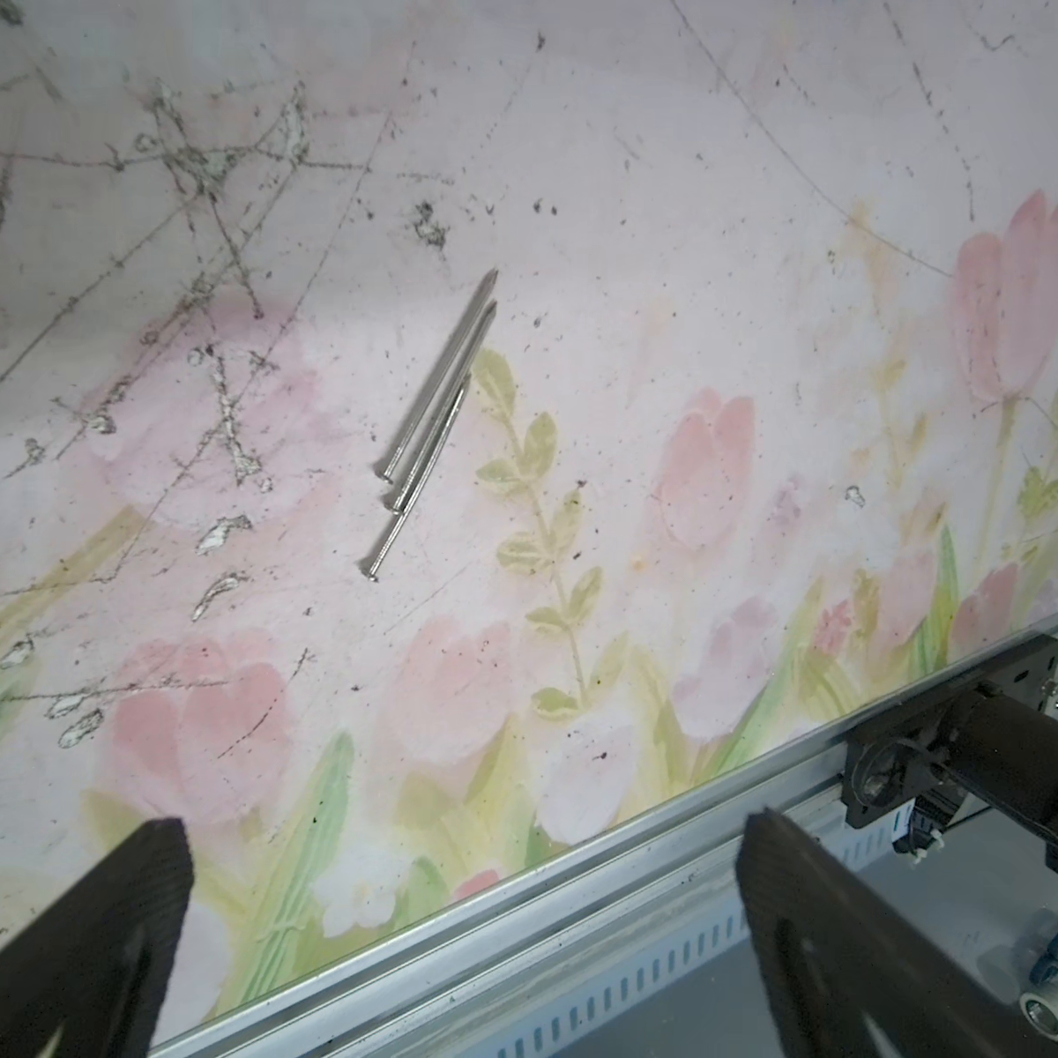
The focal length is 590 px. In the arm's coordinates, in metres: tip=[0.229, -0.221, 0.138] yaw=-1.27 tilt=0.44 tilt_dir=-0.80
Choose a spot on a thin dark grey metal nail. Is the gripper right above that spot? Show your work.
Thin dark grey metal nail: pixel (478, 336)
Going straight down, the gripper lands at: (324, 576)
Offset right in the image ≈ 0.056 m
Offset up in the image ≈ 0.075 m
Image right, in the arm's axes = (cos(yaw), sin(yaw)) = (cos(-1.27), sin(-1.27)) = (0.296, -0.955)
Image up, in the arm's axes = (-sin(yaw), cos(yaw)) = (0.955, 0.296)
Move = offset right · image right + offset up · image up = 0.056 · (0.296, -0.955) + 0.075 · (0.955, 0.296) = (0.088, -0.031) m
New position = tip + move = (0.229, -0.221) + (0.088, -0.031) = (0.317, -0.252) m
Length of the move = √(0.088² + (-0.031)²) = 0.093 m
Lined up (within 0.02 m)? 0.093 ≥ 0.02, so no
